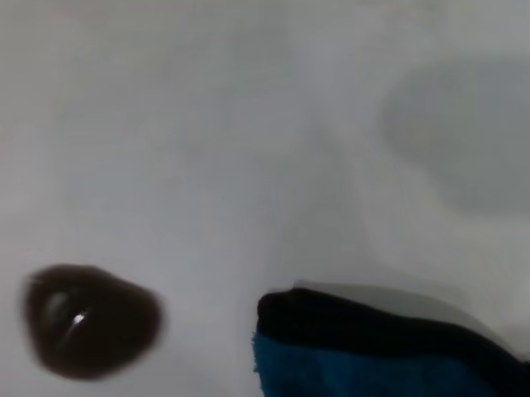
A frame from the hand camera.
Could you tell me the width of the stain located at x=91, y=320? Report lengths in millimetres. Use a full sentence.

The breadth of the stain located at x=91, y=320 is about 47 mm.

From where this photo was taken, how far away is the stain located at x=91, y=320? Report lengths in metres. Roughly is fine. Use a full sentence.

From the lens, the stain located at x=91, y=320 is about 0.20 m away.

